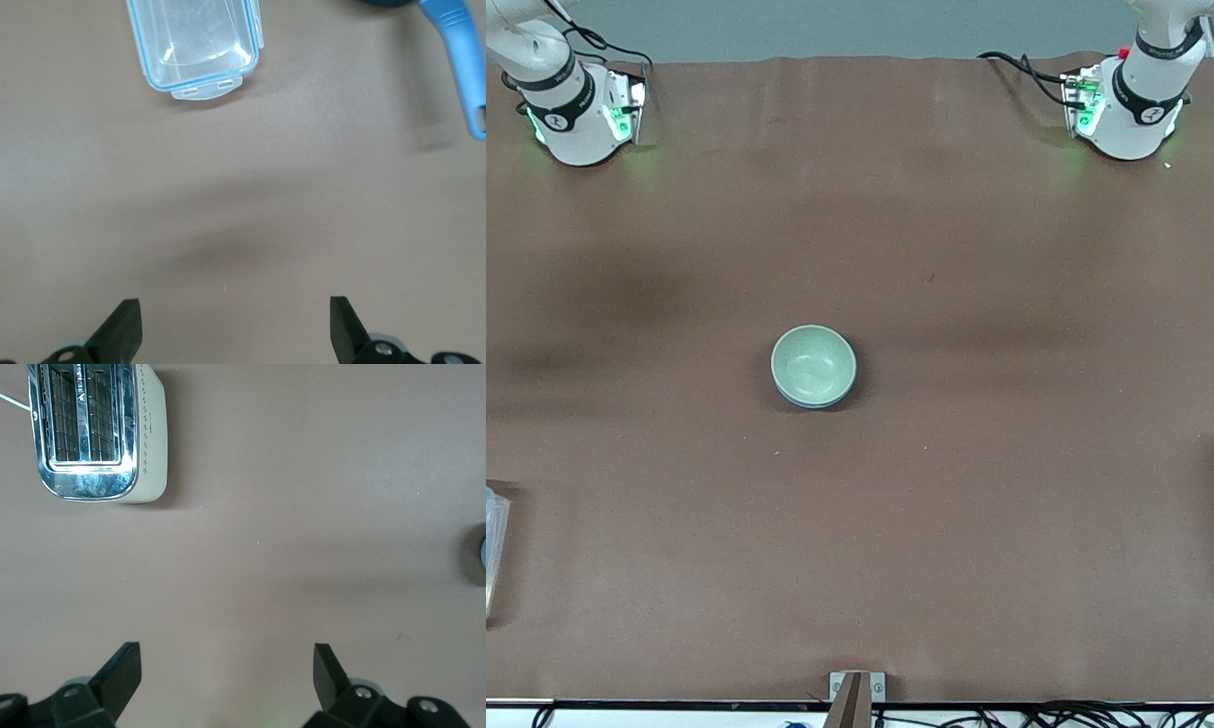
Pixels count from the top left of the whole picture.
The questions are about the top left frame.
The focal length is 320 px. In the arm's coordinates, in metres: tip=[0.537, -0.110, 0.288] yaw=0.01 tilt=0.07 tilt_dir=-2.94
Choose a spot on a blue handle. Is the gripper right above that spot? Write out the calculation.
Blue handle: at (462, 61)
Spot straight below the gripper: (261, 201)
Error right in the picture ~ 0.204 m
Error up in the picture ~ 0.159 m
Picture right, in the arm's axes = (cos(yaw), sin(yaw)) = (cos(0.01), sin(0.01)) = (1.000, 0.010)
Picture up, in the arm's axes = (-sin(yaw), cos(yaw)) = (-0.010, 1.000)
Move = error right * picture right + error up * picture up = 0.204 * (1.000, 0.010) + 0.159 * (-0.010, 1.000) = (0.202, 0.161) m
New position = tip + move = (0.537, -0.110) + (0.202, 0.161) = (0.739, 0.051) m
Length of the move = sqrt(0.202**2 + 0.161**2) = 0.258 m
Lined up (within 0.02 m)? 0.258 >= 0.02, so no
